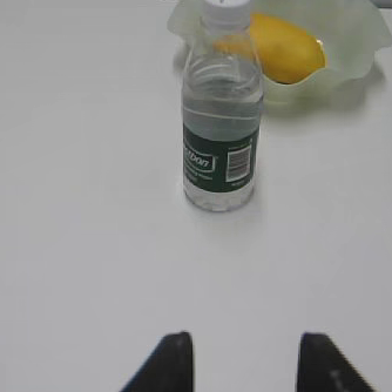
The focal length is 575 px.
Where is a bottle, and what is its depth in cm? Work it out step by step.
Position in the image: (222, 111)
Edge pixels: (181, 92), (263, 92)
Span in the image = 263 - 181 = 82 px
Real span ≈ 5.7 cm
Depth = focal length × real span / span in the image = 575 × 5.7 / 82 = 40.0 cm
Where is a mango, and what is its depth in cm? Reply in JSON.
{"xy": [284, 45], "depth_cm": 55.4}
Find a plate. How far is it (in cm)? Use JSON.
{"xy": [363, 31], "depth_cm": 60.7}
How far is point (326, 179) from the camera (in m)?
0.504
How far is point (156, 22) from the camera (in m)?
0.660
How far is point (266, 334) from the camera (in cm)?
39.6
